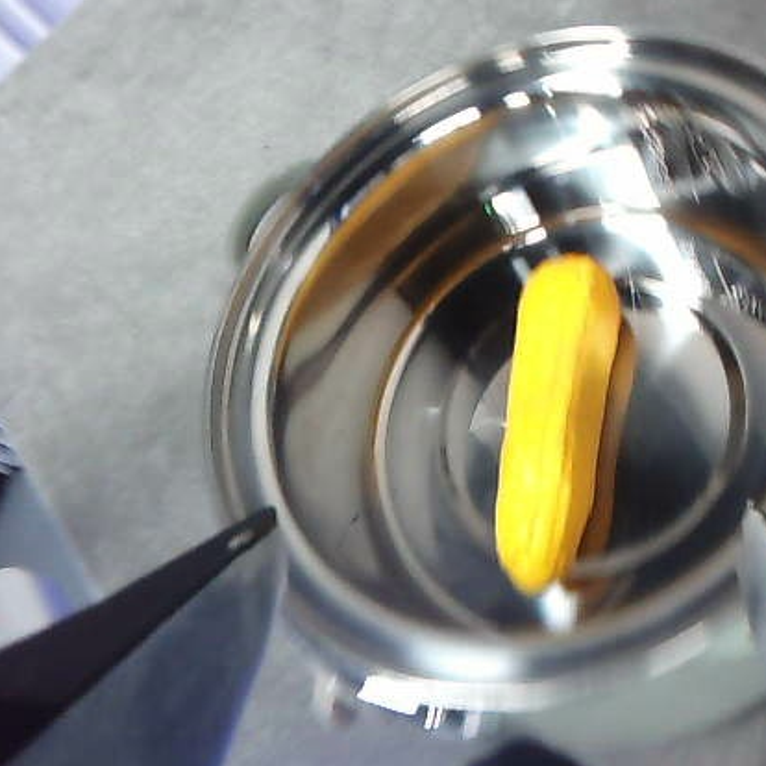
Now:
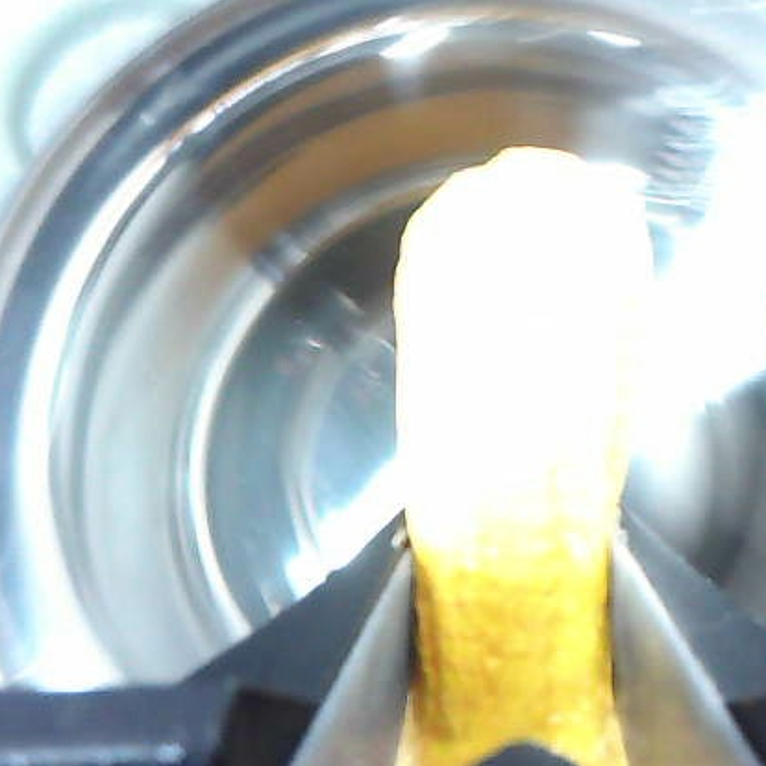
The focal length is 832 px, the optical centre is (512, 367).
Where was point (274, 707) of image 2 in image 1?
on the gripper
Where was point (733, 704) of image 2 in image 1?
on the gripper
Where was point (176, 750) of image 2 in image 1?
on the gripper
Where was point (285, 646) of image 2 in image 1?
on the gripper
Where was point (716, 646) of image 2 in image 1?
on the gripper
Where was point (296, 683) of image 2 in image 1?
on the gripper
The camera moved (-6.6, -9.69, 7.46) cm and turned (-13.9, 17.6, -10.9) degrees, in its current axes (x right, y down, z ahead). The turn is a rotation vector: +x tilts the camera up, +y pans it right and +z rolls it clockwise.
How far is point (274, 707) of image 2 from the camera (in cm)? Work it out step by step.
Same point in image 1: it moves with the camera, so can't triangulate
Depth by eye ≈ 7.2 cm
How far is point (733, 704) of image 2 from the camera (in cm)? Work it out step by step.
Same point in image 1: it moves with the camera, so can't triangulate
Depth by eye ≈ 8.0 cm
